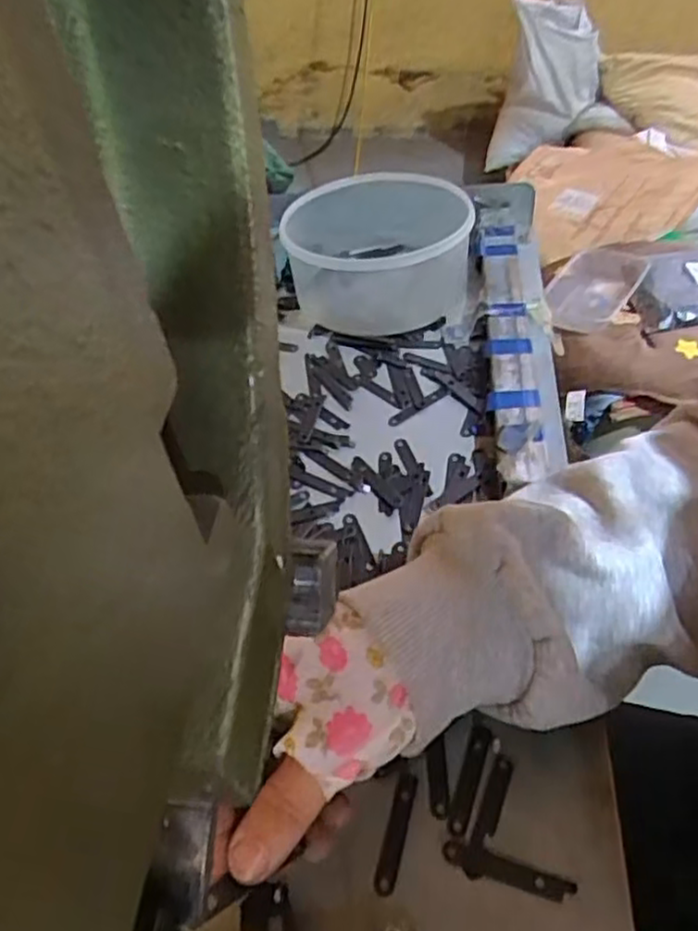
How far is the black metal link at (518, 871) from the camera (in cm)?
30.0
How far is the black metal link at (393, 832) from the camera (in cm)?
31.5
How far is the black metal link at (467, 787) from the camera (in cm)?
32.6
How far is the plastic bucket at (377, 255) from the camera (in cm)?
59.3
